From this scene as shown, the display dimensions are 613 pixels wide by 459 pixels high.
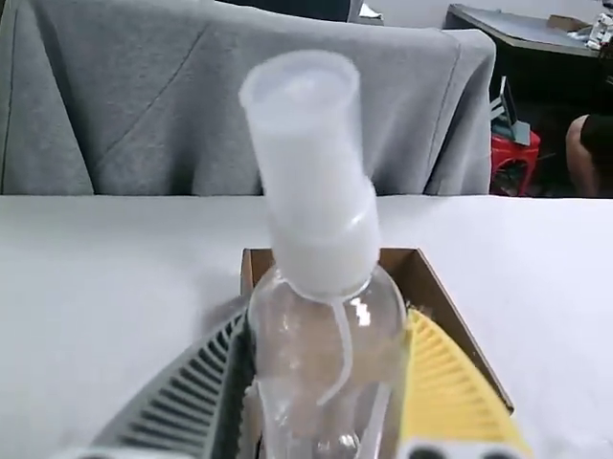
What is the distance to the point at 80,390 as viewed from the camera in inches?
12.72

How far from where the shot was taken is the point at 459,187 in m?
0.62

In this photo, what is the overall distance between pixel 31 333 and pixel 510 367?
1.342ft

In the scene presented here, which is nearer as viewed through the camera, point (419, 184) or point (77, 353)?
point (77, 353)

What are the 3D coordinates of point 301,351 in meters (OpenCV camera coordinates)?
(-0.001, 0.029, 0.106)

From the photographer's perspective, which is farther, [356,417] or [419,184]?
[419,184]

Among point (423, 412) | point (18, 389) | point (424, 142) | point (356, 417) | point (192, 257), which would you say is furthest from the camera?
point (424, 142)

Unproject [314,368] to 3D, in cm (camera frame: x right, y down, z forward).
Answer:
(0.2, 3.3, 10.8)

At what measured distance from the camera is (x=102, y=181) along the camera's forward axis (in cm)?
53.5

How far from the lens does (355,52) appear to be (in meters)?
0.49

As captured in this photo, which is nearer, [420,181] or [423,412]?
[423,412]

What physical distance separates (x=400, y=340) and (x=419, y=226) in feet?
1.46

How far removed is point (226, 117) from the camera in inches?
19.98

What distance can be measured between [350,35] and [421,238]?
246 mm

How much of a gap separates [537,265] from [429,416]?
0.47 m

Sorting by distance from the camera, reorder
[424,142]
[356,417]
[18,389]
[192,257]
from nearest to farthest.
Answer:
[356,417] → [18,389] → [192,257] → [424,142]

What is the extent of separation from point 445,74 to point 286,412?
1.696ft

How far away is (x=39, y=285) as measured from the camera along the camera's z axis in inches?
15.52

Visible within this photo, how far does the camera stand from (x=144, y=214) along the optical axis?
486mm

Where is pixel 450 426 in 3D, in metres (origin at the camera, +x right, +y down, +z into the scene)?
(0.027, 0.036, 0.081)

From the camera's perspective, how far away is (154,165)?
53.4 cm

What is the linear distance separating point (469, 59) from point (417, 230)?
0.718ft

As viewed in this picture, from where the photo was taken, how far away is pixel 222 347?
103 millimetres
